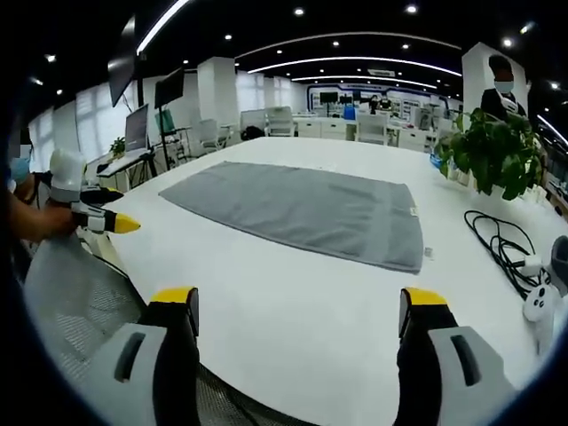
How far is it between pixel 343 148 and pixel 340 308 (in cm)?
82.0

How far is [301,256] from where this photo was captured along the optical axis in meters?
0.271

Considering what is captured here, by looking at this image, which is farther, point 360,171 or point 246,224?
point 360,171

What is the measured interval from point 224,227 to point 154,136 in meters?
4.720

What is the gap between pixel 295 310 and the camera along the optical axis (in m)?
0.192

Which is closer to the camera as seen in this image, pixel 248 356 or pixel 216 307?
pixel 248 356

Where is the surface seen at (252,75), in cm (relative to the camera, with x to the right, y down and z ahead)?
(-143.8, -454.0, 518.4)

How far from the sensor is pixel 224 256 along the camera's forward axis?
0.272 metres

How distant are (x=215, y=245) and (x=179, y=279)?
89 mm

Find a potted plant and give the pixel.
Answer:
(493, 152)

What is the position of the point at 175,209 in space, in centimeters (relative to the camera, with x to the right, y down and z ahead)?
(-30.7, 0.3, 41.6)

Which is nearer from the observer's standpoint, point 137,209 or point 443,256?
point 443,256

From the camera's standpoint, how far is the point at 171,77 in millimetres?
1314

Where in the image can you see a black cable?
[501,248]

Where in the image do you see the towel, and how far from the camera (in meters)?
(302, 211), 0.378 meters

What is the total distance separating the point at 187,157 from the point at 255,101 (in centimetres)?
411.8

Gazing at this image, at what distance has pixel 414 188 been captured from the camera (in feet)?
1.502

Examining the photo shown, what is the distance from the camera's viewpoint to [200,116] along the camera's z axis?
4296 mm

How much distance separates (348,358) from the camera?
0.134 m

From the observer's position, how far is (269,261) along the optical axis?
263mm
